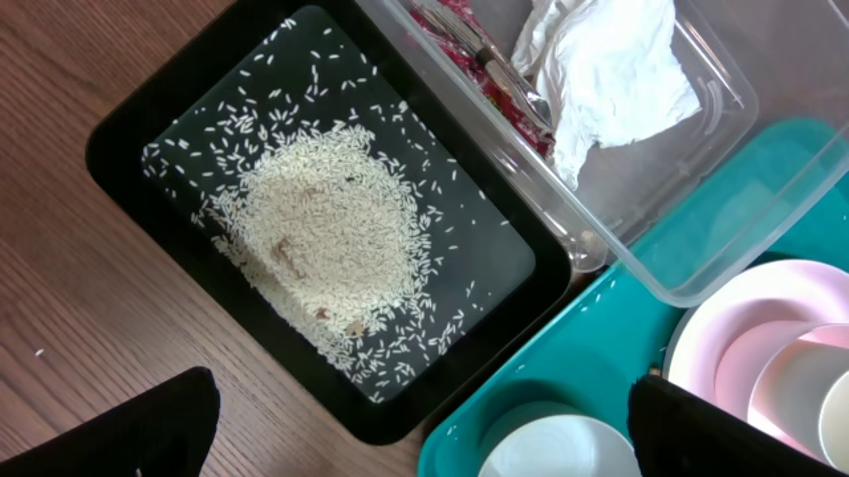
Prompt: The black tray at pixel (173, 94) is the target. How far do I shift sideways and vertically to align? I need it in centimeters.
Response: left by 16.4cm, then up by 3.5cm

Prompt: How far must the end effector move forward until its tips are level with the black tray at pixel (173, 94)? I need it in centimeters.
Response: around 21.8cm

